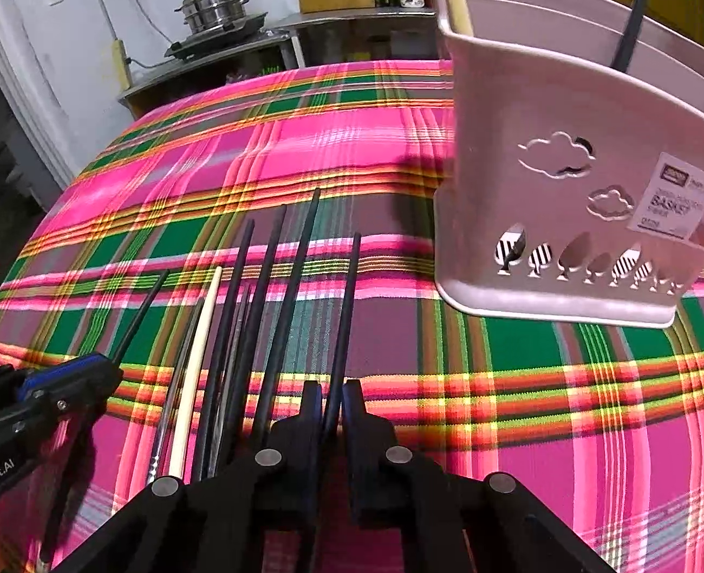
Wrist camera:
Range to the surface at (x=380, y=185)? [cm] 20.3 centimeters.
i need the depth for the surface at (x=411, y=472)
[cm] 7.0 centimeters.
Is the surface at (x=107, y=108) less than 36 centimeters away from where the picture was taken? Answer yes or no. No.
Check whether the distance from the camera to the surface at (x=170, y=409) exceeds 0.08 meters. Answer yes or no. Yes.
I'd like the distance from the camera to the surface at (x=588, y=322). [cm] 12.8 centimeters.
